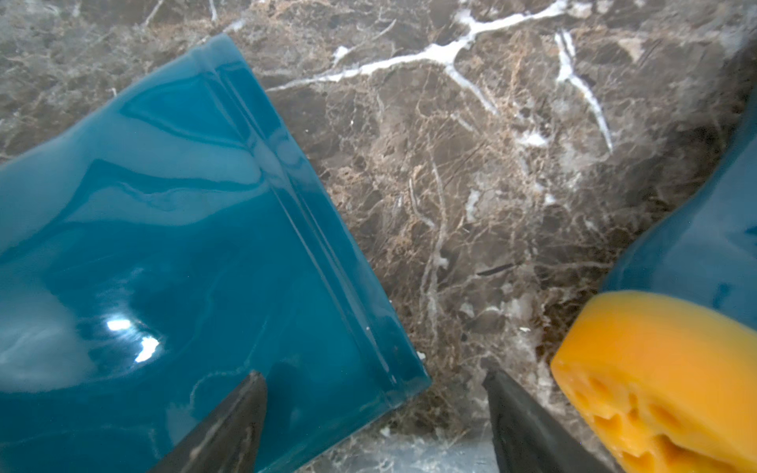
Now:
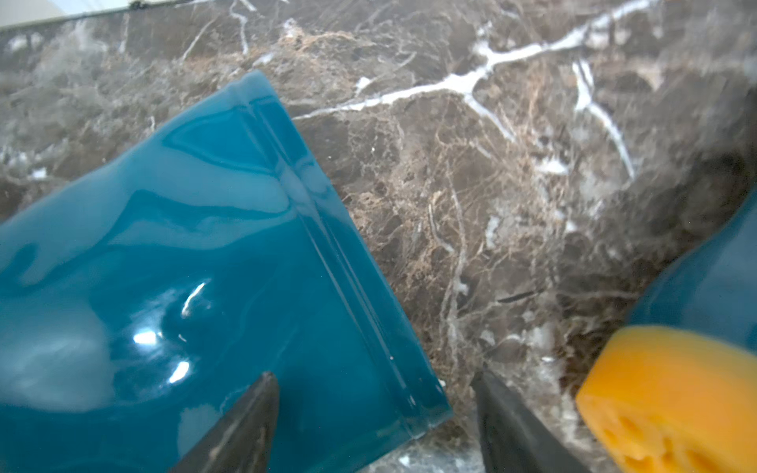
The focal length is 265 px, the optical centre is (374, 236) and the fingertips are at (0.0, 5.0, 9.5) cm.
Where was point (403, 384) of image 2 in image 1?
[382, 356]
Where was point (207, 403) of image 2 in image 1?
[181, 382]
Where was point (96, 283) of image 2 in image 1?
[56, 263]
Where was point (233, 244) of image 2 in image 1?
[204, 220]
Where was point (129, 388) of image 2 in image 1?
[97, 367]
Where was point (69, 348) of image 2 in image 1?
[30, 329]
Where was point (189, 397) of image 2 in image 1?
[161, 375]
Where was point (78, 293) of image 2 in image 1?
[35, 273]
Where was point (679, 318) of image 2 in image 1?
[649, 282]
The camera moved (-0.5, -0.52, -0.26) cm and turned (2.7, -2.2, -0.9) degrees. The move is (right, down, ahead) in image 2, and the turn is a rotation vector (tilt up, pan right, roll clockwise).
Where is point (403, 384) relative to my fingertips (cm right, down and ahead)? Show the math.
Same point in image 1: (382, 356)
Lens distortion: small
Without the rotation = (382, 356) rotated by (-2.7, 2.2, 0.9) degrees = (390, 372)
Parallax in x = 390 - 403 = -13 px
Pixels from centre = 390 - 374 = 16 px
Depth = (focal length * move right - pixels from centre * move ahead) / parallax = (265 * (-0.5) - 16 * (-0.26)) / (-13) = (-132.5 - (-4.16)) / (-13) = -128.34 / (-13) = 9.9 cm
Right of the camera ≈ 1.1 cm
Down from the camera ≈ 5.2 cm
From the fingertips = (right, down, depth) - fingertips = (1.1, 5.2, 9.9) - (0.0, 5.0, 9.5) = (1.1, 0.2, 0.4) cm
Between the fingers? yes
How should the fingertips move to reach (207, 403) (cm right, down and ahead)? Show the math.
Same point in image 1: (181, 382)
Lens distortion: small
Without the rotation = (181, 382) rotated by (-2.7, 2.2, 0.9) degrees = (189, 391)
Parallax in x = 189 - 207 = -18 px
Pixels from centre = 189 - 374 = -185 px
Depth = (focal length * move right - pixels from centre * move ahead) / parallax = (265 * (-0.5) - (-185) * (-0.26)) / (-18) = (-132.5 - 48.1) / (-18) = -180.6 / (-18) = 10.0 cm
Right of the camera ≈ -6.4 cm
Down from the camera ≈ 5.9 cm
From the fingertips = (right, down, depth) - fingertips = (-6.4, 5.9, 10.0) - (0.0, 5.0, 9.5) = (-6.4, 0.9, 0.5) cm
Between the fingers? no
